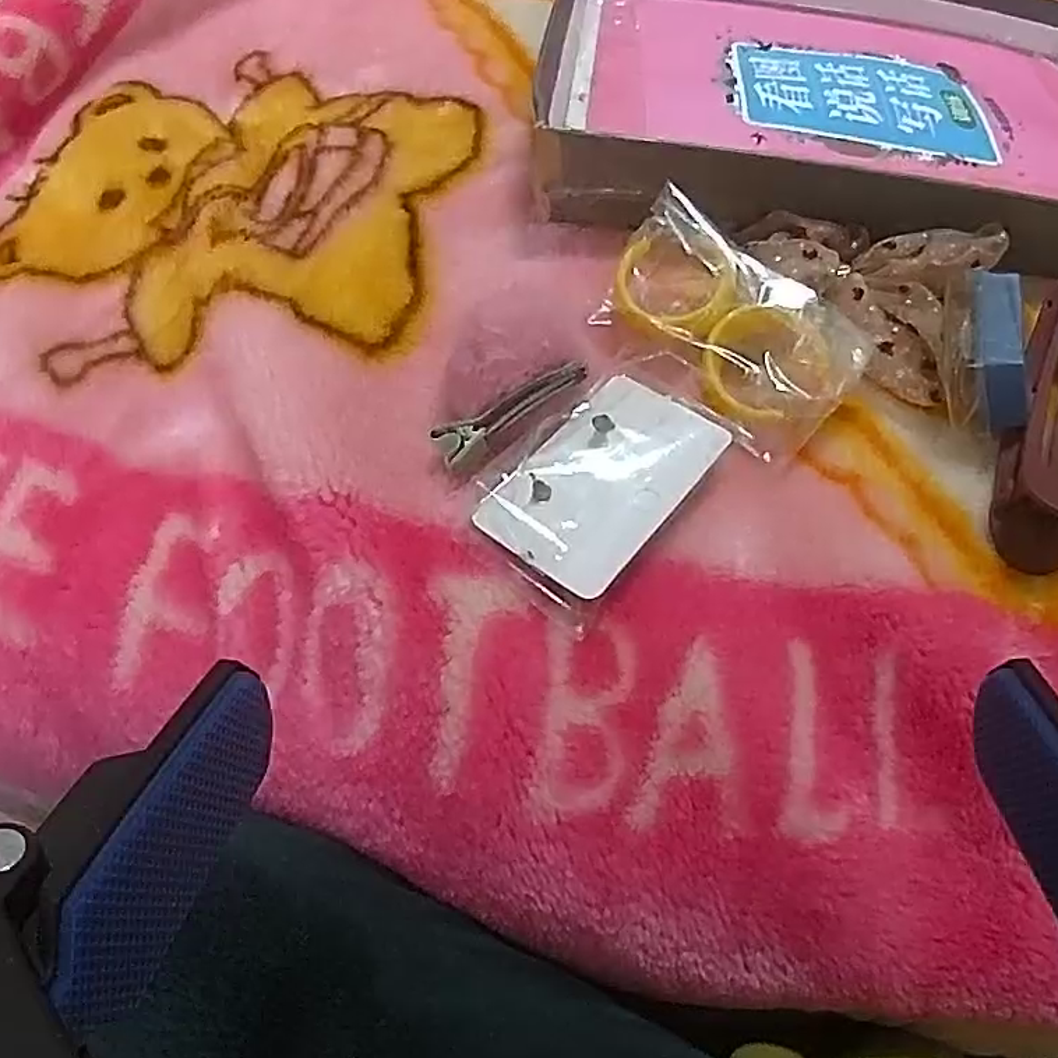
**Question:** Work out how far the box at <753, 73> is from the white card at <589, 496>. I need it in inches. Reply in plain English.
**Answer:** The real-world distance between the box at <753, 73> and the white card at <589, 496> is approximately 10 inches.

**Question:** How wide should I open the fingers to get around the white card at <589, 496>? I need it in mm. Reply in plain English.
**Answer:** The breadth of the white card at <589, 496> is about 39 millimetres.

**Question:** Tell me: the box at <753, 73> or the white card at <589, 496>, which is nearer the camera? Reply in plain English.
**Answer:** Comparing the box at <753, 73> and the white card at <589, 496>, the smaller distance from the camera belongs to the white card.

